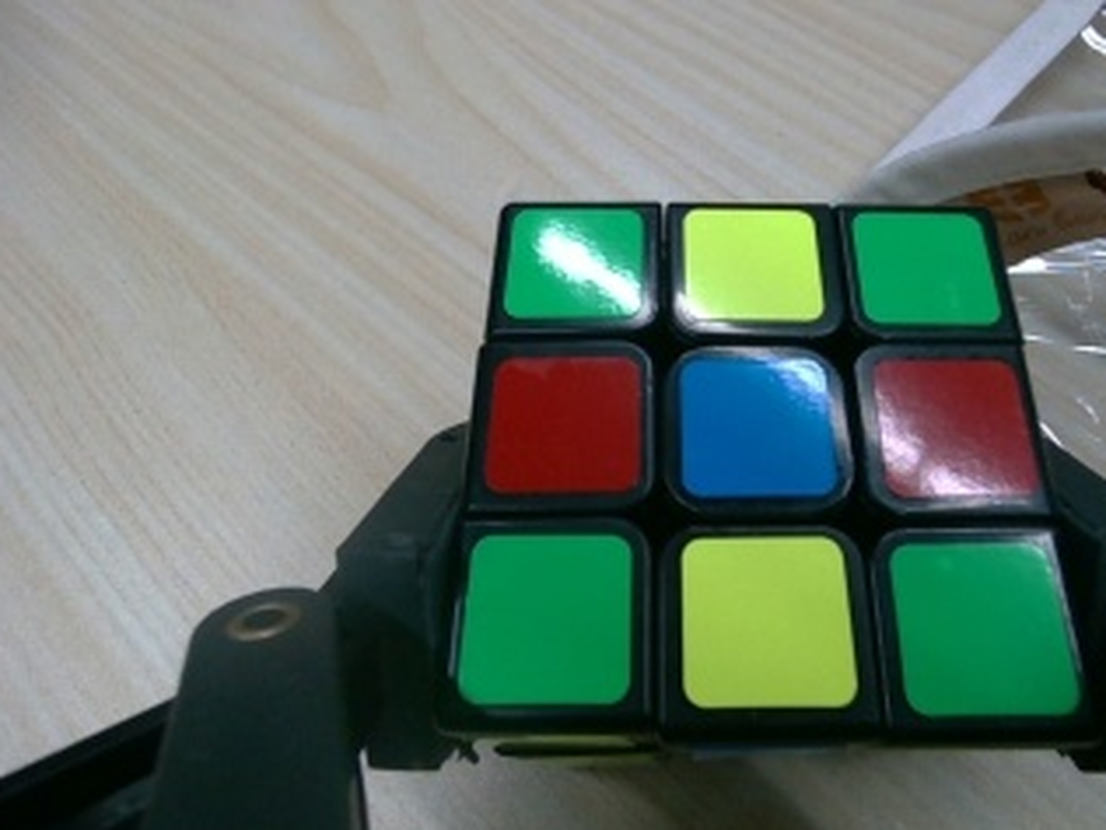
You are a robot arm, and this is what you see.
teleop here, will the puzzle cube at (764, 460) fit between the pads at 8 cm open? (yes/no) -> Yes.
